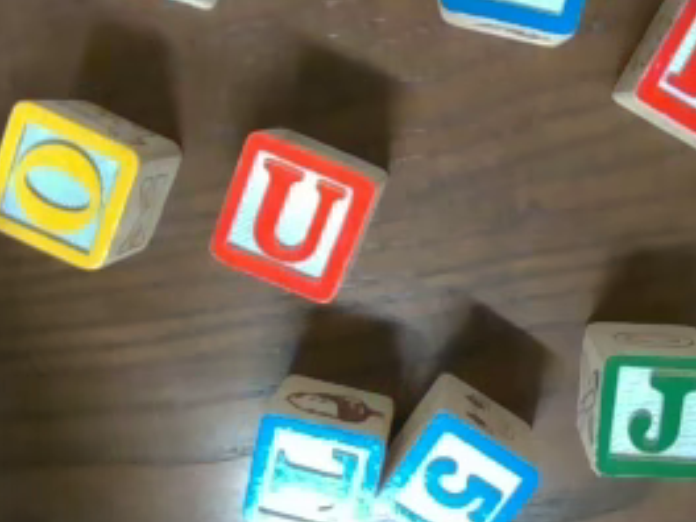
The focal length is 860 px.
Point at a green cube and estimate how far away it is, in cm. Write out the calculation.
Position in the image: (655, 380)
Endpoints: (651, 475), (658, 325)
Apparent size = sqrt((658 - 651)^2 + (475 - 325)^2) = 150 px
Real size: about 3.7 cm
Distance from the camera = focal length * real size / apparent size = 860 * 3.7 / 150 = 21.2 cm
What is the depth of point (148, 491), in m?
0.241
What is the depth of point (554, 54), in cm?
20.7
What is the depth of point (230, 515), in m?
0.243
